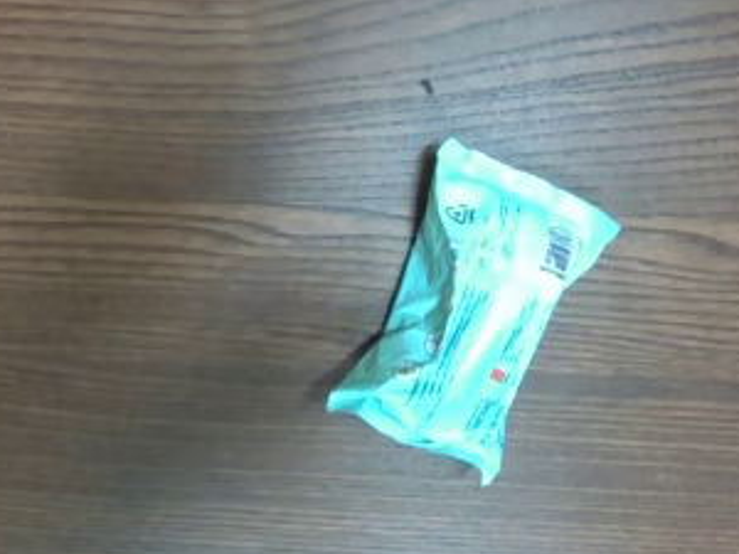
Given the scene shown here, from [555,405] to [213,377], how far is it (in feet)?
0.51

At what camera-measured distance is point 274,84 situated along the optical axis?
0.34 meters

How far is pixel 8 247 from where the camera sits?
34.3 centimetres

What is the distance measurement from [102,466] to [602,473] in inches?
8.93

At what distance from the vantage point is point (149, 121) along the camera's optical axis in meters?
0.34

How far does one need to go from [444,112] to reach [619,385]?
0.15m

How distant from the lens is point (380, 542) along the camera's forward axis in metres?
0.37

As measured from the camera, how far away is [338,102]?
34.8 cm

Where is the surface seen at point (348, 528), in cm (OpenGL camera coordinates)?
(-1.0, -11.4, -36.6)

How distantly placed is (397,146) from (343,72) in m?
0.04

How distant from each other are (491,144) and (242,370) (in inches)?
5.86

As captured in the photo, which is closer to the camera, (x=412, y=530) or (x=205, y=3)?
(x=205, y=3)

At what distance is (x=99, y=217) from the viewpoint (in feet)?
1.13

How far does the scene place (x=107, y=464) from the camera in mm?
355

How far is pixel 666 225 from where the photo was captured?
364mm

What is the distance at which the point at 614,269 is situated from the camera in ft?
1.19

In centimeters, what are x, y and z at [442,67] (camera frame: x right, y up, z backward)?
(3.1, 9.1, -35.0)

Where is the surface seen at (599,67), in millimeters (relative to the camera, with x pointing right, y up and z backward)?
(101, 92, -355)

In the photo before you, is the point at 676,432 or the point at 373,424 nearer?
the point at 373,424

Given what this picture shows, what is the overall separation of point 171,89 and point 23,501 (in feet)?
0.64

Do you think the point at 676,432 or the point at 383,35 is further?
the point at 676,432
